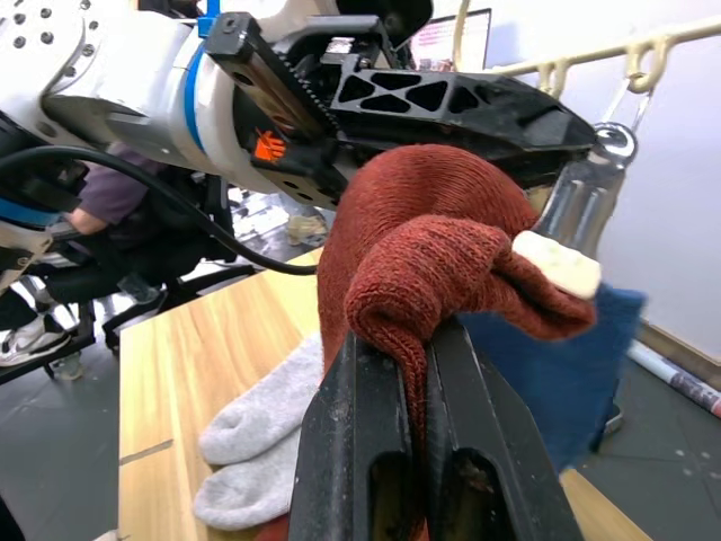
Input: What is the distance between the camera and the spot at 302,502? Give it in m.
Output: 0.056
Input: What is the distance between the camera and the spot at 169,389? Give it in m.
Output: 0.435
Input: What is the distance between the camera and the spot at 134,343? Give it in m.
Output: 0.516
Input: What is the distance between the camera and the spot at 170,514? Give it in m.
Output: 0.316
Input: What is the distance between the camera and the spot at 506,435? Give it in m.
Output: 0.061
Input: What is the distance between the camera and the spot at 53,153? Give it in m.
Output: 0.181
